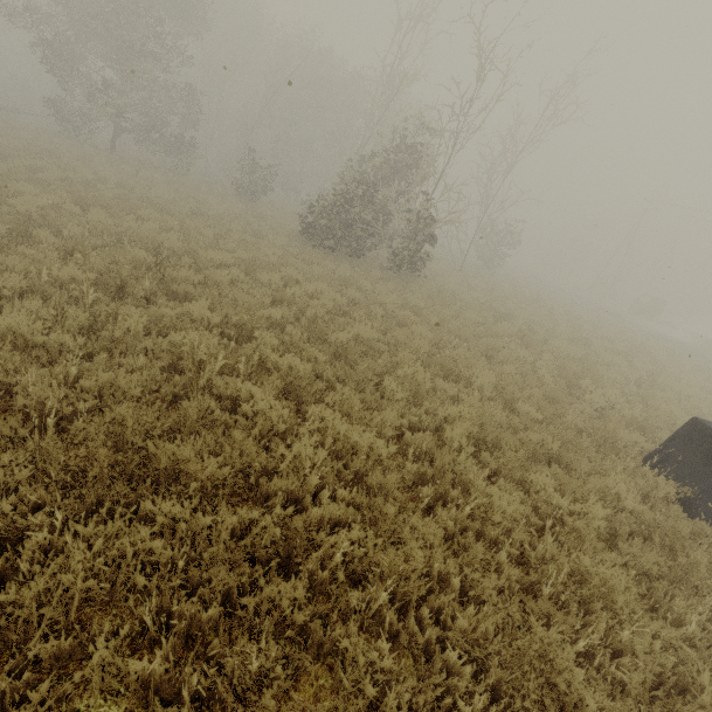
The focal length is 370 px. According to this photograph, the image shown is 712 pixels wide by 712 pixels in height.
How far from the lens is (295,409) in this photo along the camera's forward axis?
18.0 feet

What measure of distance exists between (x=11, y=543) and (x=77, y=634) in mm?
987

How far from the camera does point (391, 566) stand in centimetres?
329

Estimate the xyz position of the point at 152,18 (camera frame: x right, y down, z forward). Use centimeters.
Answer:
(-1069, -1779, 1951)

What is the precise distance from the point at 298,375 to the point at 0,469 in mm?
3608

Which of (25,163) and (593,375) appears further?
(25,163)

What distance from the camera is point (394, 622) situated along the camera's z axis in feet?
10.5

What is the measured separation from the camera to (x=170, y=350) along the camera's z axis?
5.76 metres

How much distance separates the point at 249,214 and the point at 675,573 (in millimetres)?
19580

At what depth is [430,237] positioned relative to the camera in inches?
604

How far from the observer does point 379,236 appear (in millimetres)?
18511

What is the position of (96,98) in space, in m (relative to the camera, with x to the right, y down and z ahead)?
(-14.74, -14.63, 21.19)

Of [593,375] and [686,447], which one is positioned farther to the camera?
[593,375]

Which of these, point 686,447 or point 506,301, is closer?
point 686,447

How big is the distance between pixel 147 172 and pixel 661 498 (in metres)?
26.8

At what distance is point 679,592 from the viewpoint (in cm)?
433

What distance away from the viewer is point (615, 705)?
3.05 metres

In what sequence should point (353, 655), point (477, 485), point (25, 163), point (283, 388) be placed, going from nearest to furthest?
1. point (353, 655)
2. point (477, 485)
3. point (283, 388)
4. point (25, 163)

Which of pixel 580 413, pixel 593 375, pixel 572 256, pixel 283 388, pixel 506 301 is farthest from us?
pixel 572 256

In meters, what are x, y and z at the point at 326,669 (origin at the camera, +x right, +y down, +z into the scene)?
(-0.22, 2.41, 2.92)

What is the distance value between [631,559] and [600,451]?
275cm

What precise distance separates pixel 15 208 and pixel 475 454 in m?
11.8

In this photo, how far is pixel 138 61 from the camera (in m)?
20.4
